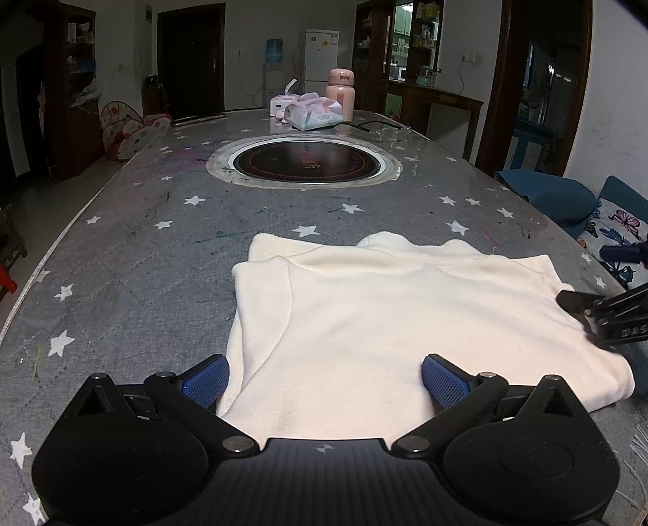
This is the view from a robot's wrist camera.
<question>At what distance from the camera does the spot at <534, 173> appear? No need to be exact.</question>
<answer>around 105 cm</answer>
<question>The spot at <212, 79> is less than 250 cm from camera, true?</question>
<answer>nope</answer>
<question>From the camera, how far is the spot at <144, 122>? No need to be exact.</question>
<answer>around 272 cm</answer>
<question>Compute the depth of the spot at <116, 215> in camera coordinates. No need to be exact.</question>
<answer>around 29 cm</answer>
